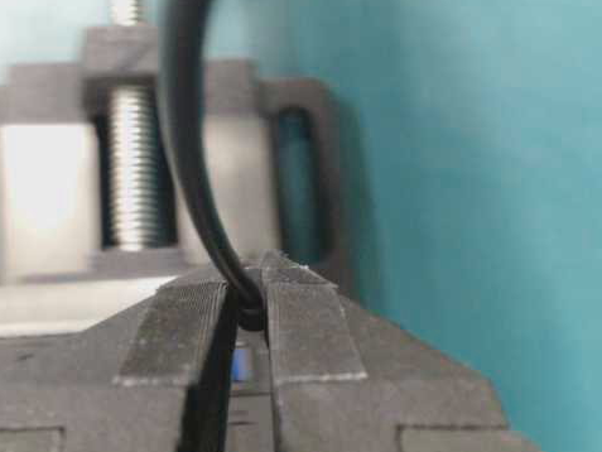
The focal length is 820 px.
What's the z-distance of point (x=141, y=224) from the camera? Roughly 28.2cm.
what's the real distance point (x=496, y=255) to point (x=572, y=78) My estimate is 9.4cm.
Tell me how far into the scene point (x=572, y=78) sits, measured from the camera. 37.6cm.
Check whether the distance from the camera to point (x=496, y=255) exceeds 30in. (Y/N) N.
